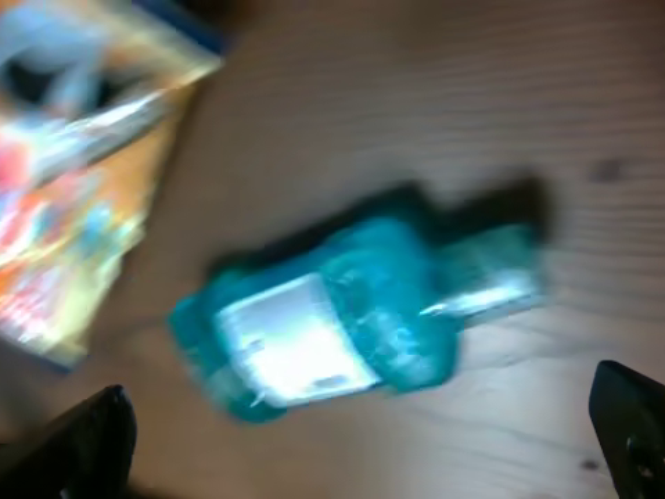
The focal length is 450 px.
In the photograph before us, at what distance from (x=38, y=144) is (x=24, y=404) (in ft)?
0.980

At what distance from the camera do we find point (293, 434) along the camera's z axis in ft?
0.888

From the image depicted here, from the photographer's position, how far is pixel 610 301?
16.9 cm

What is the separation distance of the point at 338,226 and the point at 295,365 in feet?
0.202

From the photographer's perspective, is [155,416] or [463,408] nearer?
[463,408]

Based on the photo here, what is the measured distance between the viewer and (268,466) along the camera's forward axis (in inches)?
11.56

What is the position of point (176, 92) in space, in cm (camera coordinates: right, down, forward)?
(-5.8, -5.9, 16.9)

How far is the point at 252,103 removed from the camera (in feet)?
0.615

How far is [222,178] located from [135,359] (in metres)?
0.155

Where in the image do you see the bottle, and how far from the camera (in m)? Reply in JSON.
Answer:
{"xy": [353, 312], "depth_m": 0.168}

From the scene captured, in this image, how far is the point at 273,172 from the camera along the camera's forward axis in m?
0.198

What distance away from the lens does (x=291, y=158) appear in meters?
0.192

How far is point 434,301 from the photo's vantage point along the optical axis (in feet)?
0.535

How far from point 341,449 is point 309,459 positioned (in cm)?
2.7

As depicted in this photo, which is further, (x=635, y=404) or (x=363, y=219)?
(x=363, y=219)

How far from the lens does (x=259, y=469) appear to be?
0.298 metres

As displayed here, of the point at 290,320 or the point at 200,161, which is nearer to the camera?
the point at 290,320

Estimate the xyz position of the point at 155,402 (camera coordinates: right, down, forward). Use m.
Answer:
(-0.119, 0.103, 0.307)
